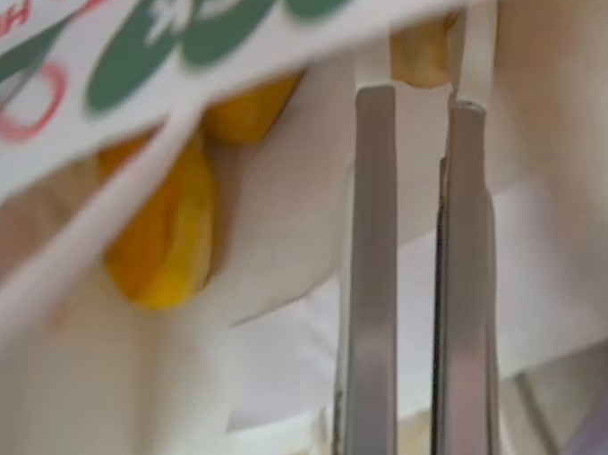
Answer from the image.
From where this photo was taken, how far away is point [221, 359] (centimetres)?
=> Roughly 24.1cm.
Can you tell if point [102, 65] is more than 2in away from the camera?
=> yes
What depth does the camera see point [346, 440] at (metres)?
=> It's about 0.085m away.
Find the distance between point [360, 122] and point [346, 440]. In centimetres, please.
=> Roughly 4.7cm.
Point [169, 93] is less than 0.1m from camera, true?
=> yes
